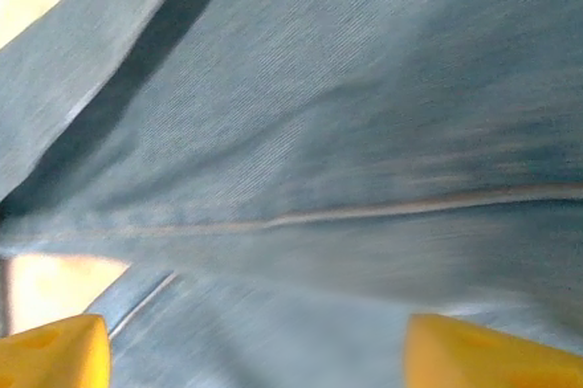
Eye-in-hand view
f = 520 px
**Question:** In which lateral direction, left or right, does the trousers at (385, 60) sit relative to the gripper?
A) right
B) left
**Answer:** A) right

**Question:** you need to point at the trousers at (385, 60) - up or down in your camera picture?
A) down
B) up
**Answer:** B) up

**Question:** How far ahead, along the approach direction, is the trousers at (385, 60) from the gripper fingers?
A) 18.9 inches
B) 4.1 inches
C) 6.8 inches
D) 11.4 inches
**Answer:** B) 4.1 inches

